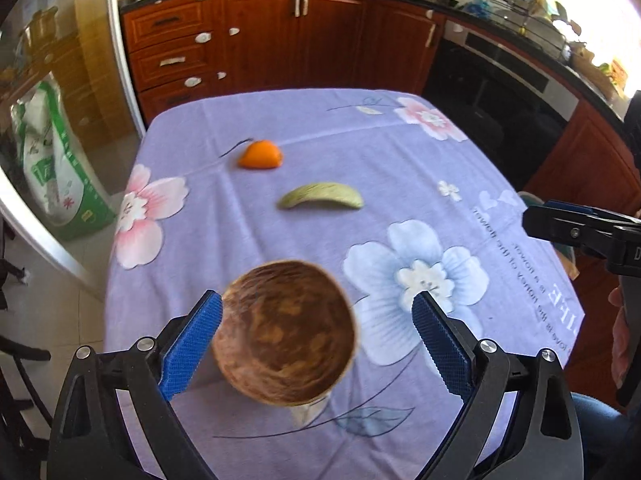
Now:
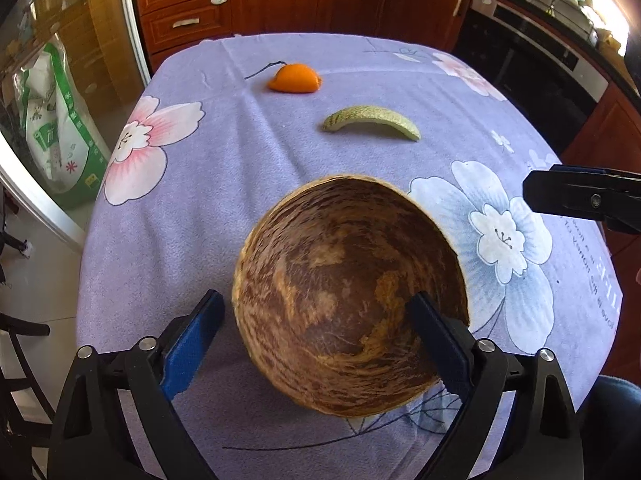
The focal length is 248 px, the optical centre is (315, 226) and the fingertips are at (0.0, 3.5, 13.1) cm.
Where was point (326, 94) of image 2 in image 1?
[286, 169]
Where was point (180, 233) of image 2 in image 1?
[178, 294]
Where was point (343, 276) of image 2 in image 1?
[285, 325]
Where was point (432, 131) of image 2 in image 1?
[375, 196]
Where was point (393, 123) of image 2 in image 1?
[336, 199]
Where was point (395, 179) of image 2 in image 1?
[334, 248]
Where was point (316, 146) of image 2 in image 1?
[274, 223]
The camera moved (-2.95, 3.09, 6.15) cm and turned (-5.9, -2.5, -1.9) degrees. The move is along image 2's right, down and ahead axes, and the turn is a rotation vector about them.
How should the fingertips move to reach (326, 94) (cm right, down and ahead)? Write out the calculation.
Same point in image 1: (286, 169)
Lens distortion: too large to triangulate
Depth ~ 21.9 cm
Right of the camera ~ 1.1 cm
Down from the camera ~ -13.0 cm
Offset = (right, down, depth) - fingertips = (1.1, -13.0, 21.9) - (0.0, 3.5, 13.1) = (1.1, -16.5, 8.8) cm
Is that point where the fingertips would close? no
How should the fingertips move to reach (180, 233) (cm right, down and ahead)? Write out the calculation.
Same point in image 1: (178, 294)
Lens distortion: too large to triangulate
Depth ~ 13.3 cm
Right of the camera ~ -8.1 cm
Down from the camera ~ 0.4 cm
Offset = (right, down, depth) - fingertips = (-8.1, 0.4, 13.3) - (0.0, 3.5, 13.1) = (-8.1, -3.1, 0.2) cm
Is that point where the fingertips would close? no
